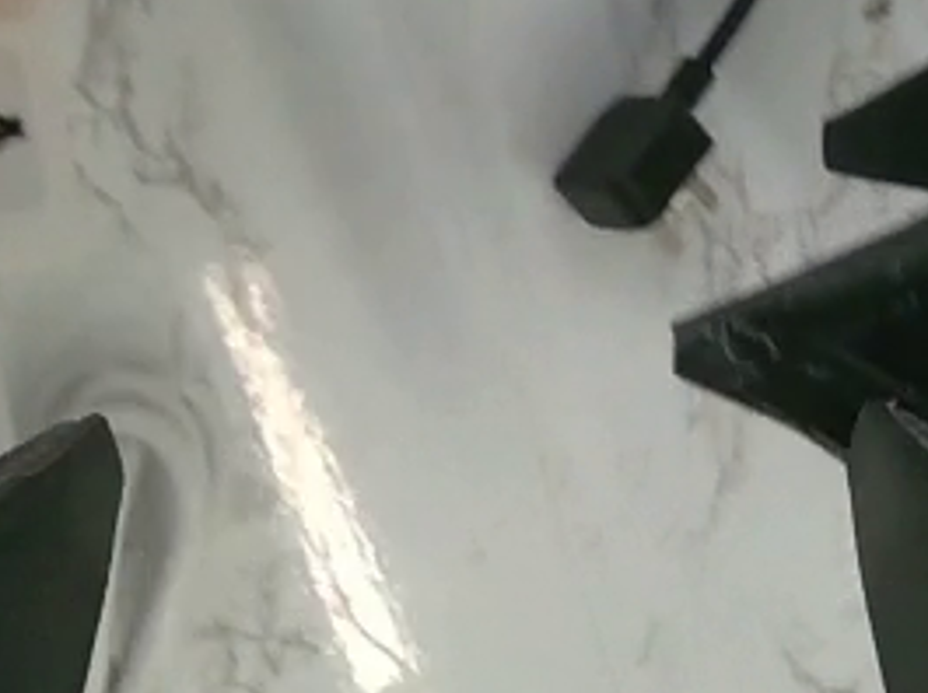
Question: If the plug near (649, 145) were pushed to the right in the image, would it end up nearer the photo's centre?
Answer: no

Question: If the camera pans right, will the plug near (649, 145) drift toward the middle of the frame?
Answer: yes

